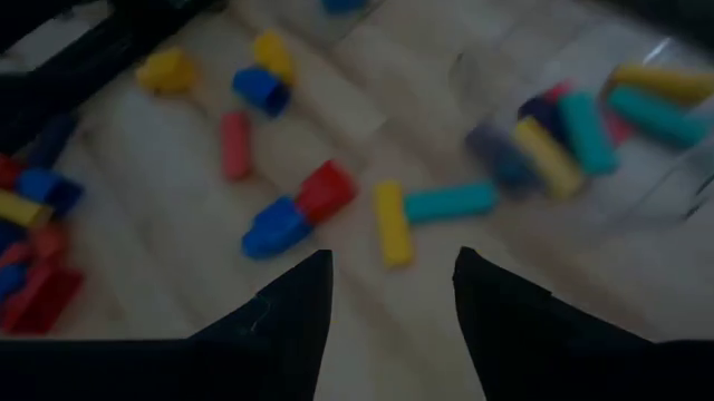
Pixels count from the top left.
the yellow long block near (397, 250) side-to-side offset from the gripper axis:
right 2.0 cm
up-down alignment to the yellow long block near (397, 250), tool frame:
down 8.9 cm
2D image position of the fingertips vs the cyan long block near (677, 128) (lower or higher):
lower
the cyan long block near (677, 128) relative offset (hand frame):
right 25.1 cm, then up 0.8 cm, then forward 20.3 cm
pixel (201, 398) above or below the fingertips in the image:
below
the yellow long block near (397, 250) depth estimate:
30.3 cm
